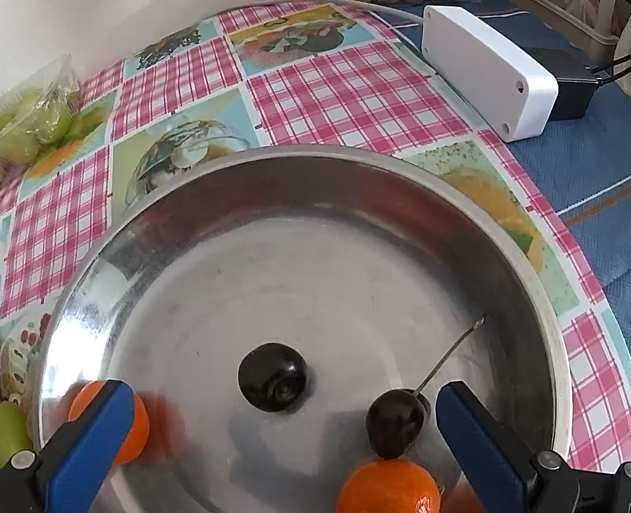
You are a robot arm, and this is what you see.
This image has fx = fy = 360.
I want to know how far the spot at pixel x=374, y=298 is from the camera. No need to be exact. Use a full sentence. As far as I can tell, the spot at pixel x=374, y=298 is 160mm from the camera.
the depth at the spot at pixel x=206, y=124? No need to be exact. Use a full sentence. The distance from the camera to the spot at pixel x=206, y=124 is 241mm.
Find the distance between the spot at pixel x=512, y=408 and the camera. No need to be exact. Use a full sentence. Seen from the camera, the spot at pixel x=512, y=408 lies at a depth of 115mm.
